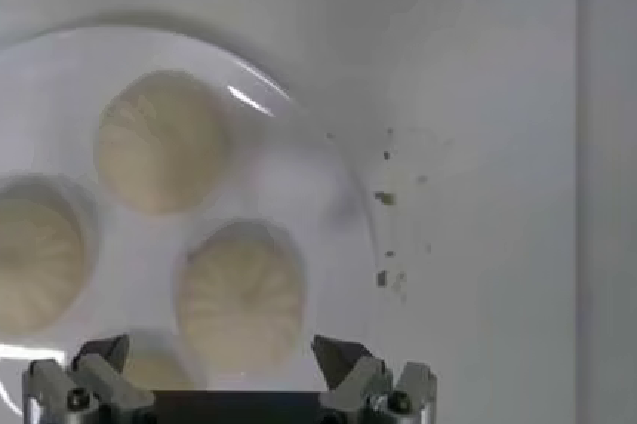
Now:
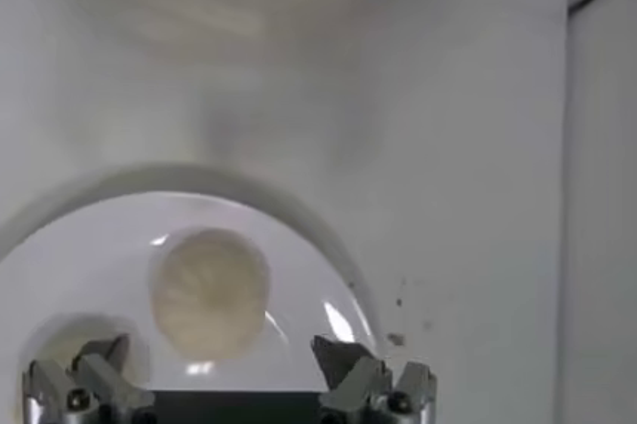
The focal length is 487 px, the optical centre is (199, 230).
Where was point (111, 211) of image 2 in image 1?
[18, 50]
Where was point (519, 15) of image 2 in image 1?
out of view
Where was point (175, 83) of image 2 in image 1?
out of view
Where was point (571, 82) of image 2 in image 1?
out of view
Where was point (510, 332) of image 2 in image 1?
[498, 190]
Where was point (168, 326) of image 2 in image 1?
[96, 186]
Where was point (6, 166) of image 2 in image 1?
out of view
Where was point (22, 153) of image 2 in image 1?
out of view
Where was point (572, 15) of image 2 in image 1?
out of view
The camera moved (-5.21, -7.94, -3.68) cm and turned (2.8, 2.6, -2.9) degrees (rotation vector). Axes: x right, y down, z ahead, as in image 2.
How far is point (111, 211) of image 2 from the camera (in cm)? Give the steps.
In image 1: (18, 50)
Lens distortion: small
Without the rotation = (18, 50) rotated by (-2.8, -2.6, 2.9) degrees = (5, 64)
Disparity in y = 64 - 211 = -147 px
Pixels from centre = 64 - 230 = -166 px
Depth = (focal length * move down - pixels from centre * move ahead) / disparity = (487 * (-7.94) - (-166) * (-3.68)) / (-147) = (-3866.78 - 610.88) / (-147) = -4477.66 / (-147) = 30.5 cm
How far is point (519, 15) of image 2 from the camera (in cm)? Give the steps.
In image 1: out of view, so can't triangulate
Depth ≈ 38.9 cm
